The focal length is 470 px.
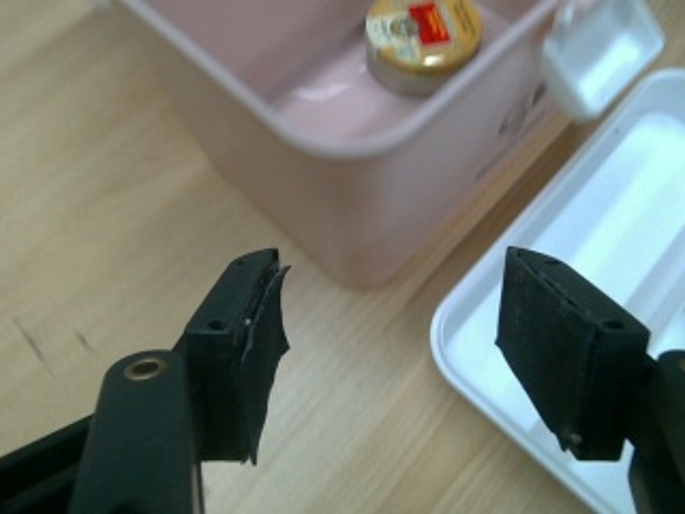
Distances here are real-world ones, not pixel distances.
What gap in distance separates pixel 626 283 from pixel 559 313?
0.627 feet

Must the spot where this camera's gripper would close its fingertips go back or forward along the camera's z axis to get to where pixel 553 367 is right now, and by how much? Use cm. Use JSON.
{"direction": "back", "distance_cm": 3.3}

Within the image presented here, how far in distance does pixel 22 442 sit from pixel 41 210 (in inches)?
5.14

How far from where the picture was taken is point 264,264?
95 millimetres

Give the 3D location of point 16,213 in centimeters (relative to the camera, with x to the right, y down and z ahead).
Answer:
(-19.5, -2.6, 27.6)

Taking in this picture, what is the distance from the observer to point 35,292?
0.26 meters

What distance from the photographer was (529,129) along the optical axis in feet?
0.85

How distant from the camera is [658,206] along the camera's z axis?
9.91 inches

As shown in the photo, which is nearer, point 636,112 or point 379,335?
point 379,335

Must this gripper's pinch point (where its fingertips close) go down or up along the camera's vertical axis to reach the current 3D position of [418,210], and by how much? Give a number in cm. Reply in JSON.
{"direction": "up", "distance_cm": 2.8}

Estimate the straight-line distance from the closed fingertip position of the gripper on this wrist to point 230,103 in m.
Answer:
0.09

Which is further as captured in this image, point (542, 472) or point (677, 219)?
point (677, 219)

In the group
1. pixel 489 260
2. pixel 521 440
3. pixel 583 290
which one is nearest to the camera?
pixel 583 290

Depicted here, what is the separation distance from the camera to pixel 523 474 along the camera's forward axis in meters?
0.20

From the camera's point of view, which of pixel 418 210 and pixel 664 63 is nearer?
pixel 418 210

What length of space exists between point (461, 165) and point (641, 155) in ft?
0.44

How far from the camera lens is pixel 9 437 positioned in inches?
8.85

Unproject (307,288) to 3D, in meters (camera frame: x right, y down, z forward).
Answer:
(-0.019, 0.016, 0.246)

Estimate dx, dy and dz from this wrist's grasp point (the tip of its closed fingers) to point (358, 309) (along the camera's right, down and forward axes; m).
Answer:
(-0.001, 0.019, 0.126)

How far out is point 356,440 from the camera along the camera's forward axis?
0.704 feet

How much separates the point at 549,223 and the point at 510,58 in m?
0.11

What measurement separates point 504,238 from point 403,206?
67 mm

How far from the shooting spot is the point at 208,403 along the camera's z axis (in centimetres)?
7.3

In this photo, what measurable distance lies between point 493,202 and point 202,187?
0.17m

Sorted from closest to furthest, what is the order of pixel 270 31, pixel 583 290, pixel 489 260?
pixel 583 290
pixel 489 260
pixel 270 31

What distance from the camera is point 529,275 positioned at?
8.8 cm

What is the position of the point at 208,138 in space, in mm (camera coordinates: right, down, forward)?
(-66, -59, 231)
